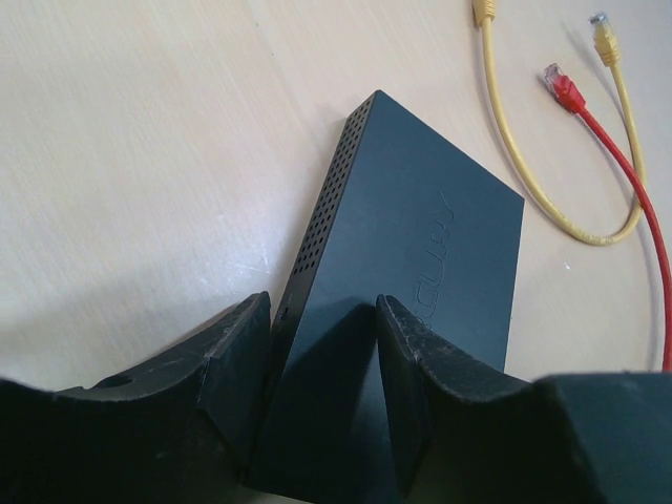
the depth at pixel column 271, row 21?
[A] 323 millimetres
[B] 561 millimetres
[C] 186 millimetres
[C]
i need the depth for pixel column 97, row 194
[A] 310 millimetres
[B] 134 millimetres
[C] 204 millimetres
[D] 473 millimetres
[B]
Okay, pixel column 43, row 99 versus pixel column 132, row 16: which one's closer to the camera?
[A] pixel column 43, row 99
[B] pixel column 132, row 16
[A]
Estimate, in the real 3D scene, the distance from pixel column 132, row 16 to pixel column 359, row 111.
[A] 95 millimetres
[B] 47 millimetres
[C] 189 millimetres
[A]
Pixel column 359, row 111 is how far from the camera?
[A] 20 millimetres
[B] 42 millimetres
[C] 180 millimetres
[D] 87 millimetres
[C]
